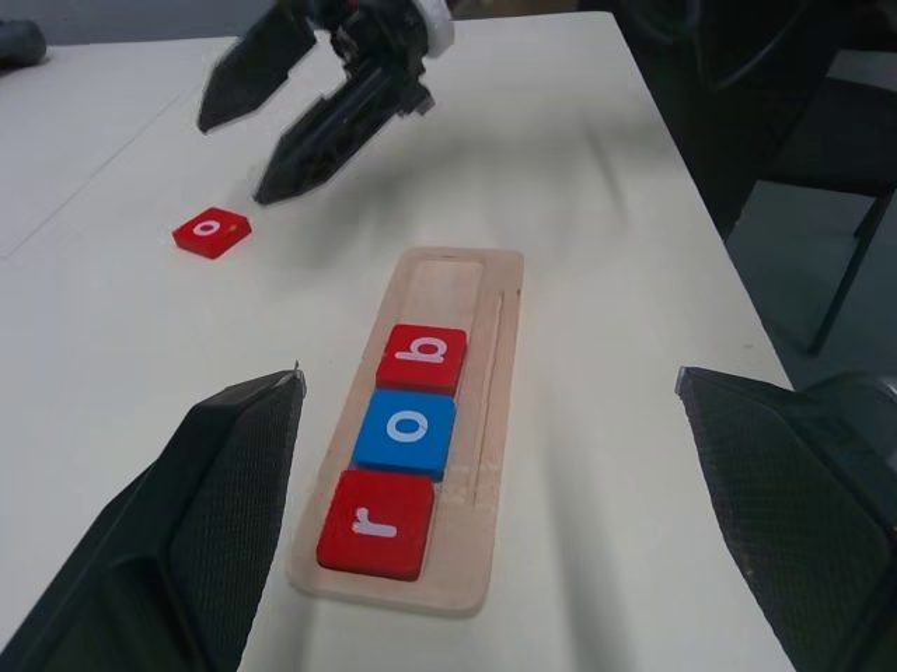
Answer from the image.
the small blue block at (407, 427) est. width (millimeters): 30
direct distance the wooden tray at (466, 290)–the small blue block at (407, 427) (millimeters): 83
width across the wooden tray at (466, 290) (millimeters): 59
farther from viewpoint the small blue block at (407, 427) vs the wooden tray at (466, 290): wooden tray
